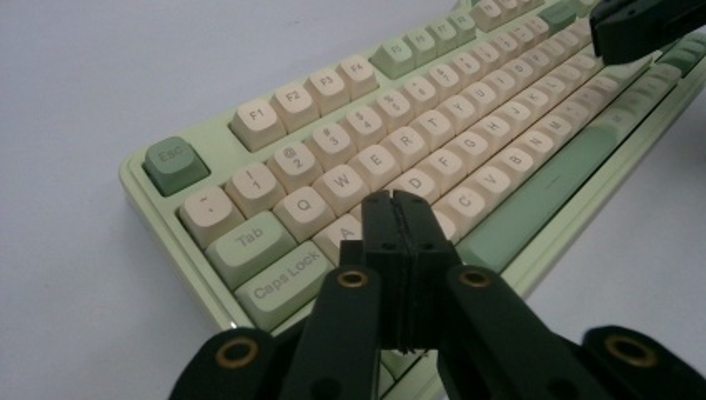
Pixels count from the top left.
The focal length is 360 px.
Q1. Measured against the green Esc key, does the keyboard at x=477, y=115 sit left or right in the frame?
a) right
b) left
A1. a

Q2. Is the green Esc key over 3 centimeters across?
a) No
b) Yes
A2. a

